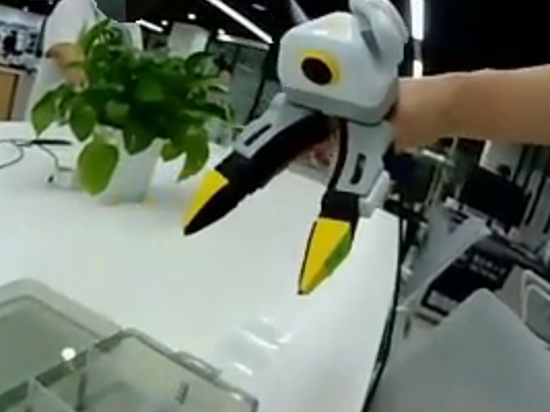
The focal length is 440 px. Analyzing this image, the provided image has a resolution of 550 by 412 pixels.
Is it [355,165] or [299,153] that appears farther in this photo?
[299,153]

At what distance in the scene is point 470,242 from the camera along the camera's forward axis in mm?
1367

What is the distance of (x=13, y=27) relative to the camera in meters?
4.61

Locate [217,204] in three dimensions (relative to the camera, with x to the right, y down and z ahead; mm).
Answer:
(-39, -1, 293)

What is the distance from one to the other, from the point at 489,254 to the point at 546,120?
2.66m

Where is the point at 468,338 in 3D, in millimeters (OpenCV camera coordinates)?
(188, 117, 371)

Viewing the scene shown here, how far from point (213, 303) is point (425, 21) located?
5.14m

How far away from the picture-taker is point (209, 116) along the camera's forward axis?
2.400 ft

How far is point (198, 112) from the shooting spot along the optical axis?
27.74 inches

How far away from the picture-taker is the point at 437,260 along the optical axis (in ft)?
4.96

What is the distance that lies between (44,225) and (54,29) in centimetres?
122.7

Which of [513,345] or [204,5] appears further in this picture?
[204,5]

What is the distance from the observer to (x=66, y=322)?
0.31m

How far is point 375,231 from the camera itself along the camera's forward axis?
4.380ft

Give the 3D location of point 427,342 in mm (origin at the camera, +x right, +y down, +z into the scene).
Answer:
(166, 138, 425)

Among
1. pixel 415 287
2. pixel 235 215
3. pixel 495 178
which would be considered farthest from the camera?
pixel 495 178

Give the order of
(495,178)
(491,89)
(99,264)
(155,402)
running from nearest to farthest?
(155,402) → (491,89) → (99,264) → (495,178)

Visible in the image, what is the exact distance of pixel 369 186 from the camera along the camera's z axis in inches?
11.02

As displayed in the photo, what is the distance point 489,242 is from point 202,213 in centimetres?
282.9

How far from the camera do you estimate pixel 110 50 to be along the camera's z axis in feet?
2.24

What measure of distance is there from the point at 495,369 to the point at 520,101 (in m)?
0.22

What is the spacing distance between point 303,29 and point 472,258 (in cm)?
282.2
